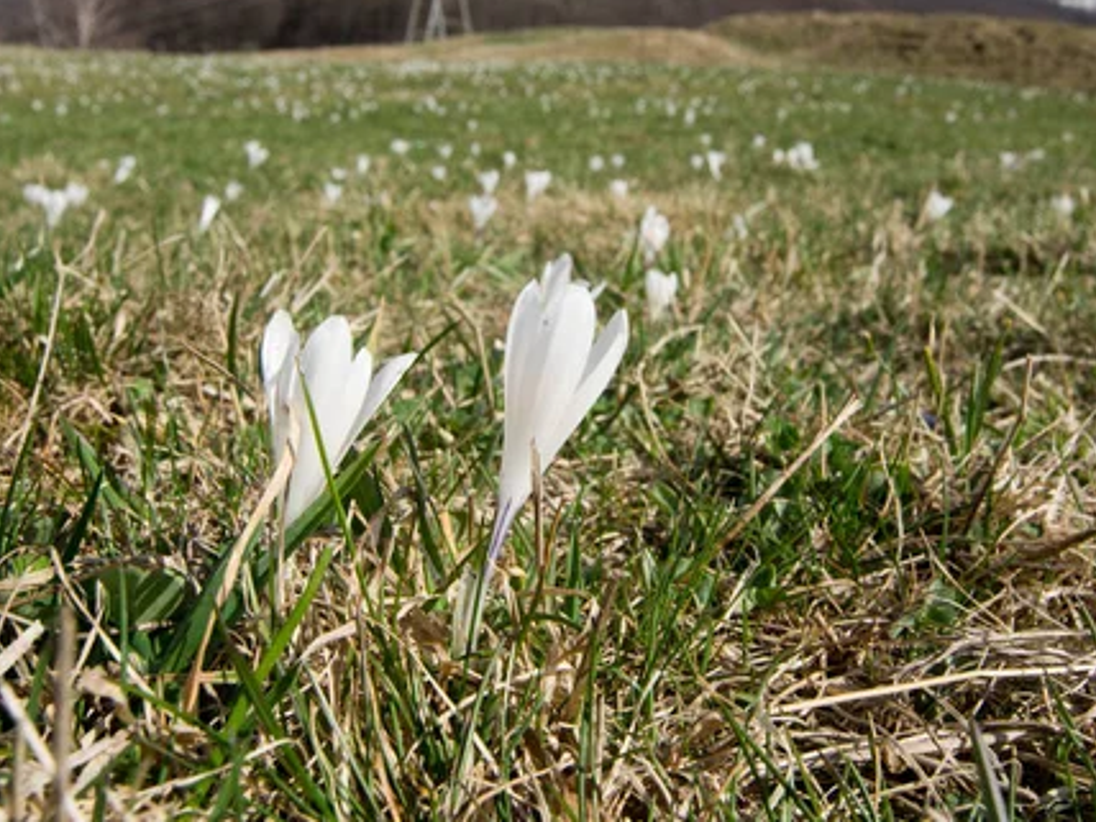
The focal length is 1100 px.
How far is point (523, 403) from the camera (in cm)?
18.6
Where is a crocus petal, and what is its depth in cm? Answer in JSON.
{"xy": [564, 367], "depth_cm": 18.1}
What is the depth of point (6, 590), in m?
0.21
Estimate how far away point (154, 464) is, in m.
0.28
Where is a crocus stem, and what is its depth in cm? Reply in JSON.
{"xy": [490, 567], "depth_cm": 19.4}
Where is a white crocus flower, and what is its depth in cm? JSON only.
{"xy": [549, 382], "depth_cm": 18.2}
